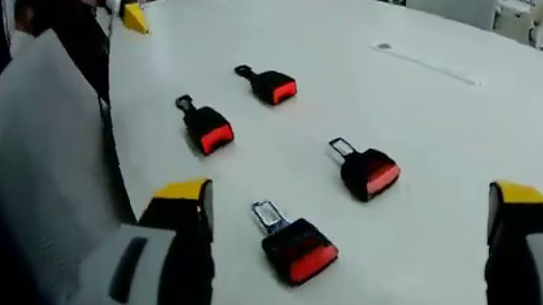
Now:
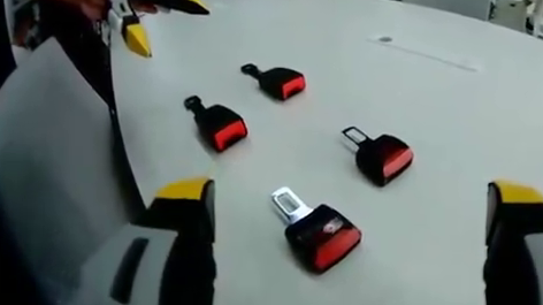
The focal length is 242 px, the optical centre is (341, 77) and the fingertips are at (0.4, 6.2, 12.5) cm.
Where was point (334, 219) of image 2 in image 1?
[311, 234]
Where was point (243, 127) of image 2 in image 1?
[229, 131]
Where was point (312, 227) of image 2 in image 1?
[289, 241]
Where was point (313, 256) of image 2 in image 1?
[288, 269]
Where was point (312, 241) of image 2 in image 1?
[288, 255]
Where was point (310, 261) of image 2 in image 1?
[285, 274]
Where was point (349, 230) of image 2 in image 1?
[325, 247]
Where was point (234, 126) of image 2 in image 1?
[220, 129]
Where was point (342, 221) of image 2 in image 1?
[319, 237]
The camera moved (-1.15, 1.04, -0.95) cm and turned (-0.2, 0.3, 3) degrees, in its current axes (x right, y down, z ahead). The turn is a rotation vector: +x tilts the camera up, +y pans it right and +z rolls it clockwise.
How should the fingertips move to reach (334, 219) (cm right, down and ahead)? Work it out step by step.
Same point in image 1: (311, 234)
Lens distortion: too large to triangulate
Depth: about 16.7 cm
Right of the camera: about -0.6 cm
Down from the camera: about 11.2 cm
Offset = (right, down, depth) - fingertips = (-0.6, 11.2, 16.7) - (0.4, 6.2, 12.5) = (-1.0, 5.0, 4.2) cm
Would closing now pinch that exact spot? no
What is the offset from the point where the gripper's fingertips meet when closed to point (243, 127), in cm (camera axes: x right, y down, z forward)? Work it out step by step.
Same point in image 1: (229, 131)
Lens distortion: too large to triangulate
Depth: about 27.6 cm
Right of the camera: about -12.1 cm
Down from the camera: about 6.1 cm
Offset = (right, down, depth) - fingertips = (-12.1, 6.1, 27.6) - (0.4, 6.2, 12.5) = (-12.5, -0.1, 15.1) cm
Would closing now pinch that exact spot? no
